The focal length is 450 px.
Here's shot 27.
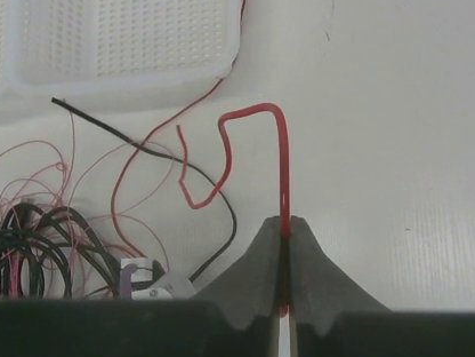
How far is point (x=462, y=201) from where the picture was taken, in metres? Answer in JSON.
{"answer_m": 0.451}
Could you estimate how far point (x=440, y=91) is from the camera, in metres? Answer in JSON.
{"answer_m": 0.475}
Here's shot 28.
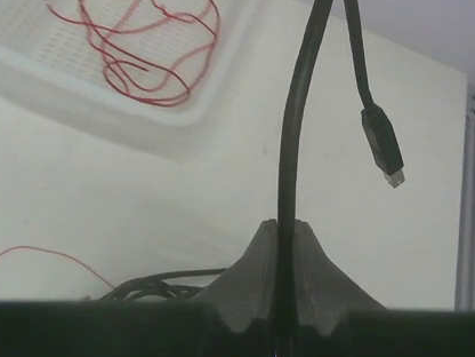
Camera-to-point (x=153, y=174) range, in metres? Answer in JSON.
{"answer_m": 0.537}
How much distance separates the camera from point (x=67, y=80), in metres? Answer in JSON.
{"answer_m": 0.447}
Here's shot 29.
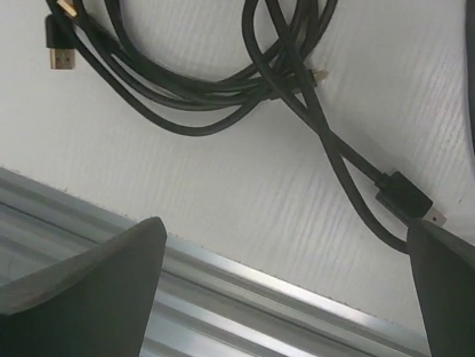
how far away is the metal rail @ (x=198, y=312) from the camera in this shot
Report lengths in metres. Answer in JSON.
{"answer_m": 0.302}
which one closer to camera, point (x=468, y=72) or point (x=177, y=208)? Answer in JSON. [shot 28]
{"answer": "point (x=177, y=208)"}
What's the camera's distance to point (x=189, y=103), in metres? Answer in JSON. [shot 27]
{"answer_m": 0.564}
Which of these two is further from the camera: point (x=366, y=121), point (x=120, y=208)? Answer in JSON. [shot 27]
{"answer": "point (x=120, y=208)"}
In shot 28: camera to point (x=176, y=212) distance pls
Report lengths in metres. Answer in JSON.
{"answer_m": 0.522}
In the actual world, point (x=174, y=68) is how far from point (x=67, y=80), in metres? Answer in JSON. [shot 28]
{"answer_m": 0.172}
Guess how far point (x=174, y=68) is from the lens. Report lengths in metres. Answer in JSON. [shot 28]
{"answer_m": 0.591}
